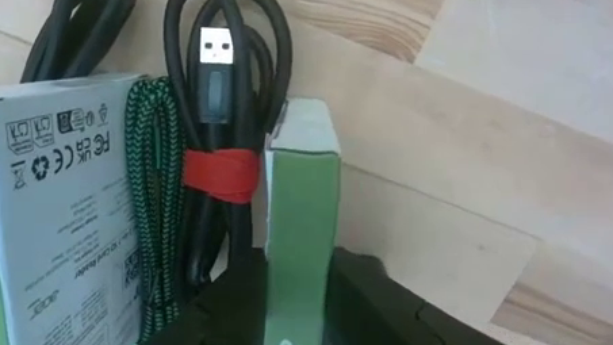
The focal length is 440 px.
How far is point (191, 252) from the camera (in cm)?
16.5
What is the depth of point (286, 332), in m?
0.102
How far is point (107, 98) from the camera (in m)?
0.140
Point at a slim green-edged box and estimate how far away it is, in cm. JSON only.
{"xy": [303, 163], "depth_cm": 8.8}
